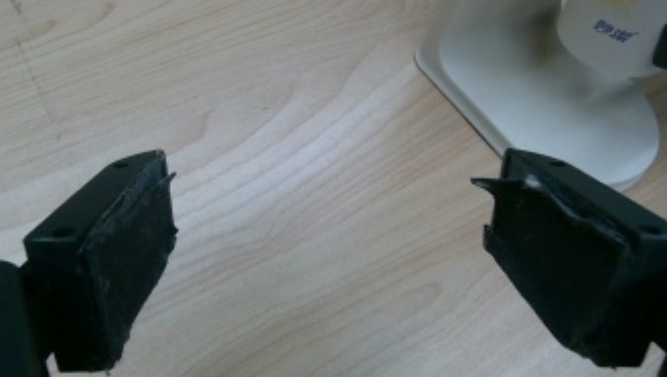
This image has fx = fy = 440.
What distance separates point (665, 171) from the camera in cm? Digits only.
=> 25.6
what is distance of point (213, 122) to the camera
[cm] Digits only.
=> 22.4
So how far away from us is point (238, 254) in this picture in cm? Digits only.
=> 19.4
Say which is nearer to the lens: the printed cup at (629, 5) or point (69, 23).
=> printed cup at (629, 5)
